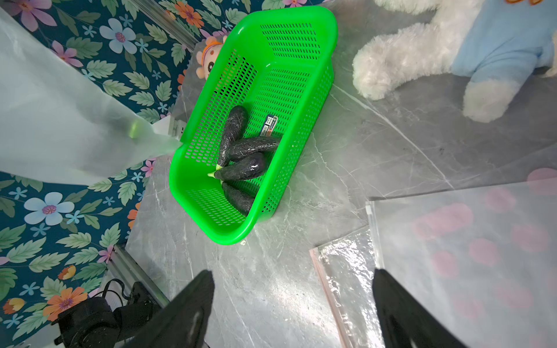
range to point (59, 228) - 0.578 meters
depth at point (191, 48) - 0.745 meters
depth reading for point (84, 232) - 0.621 meters
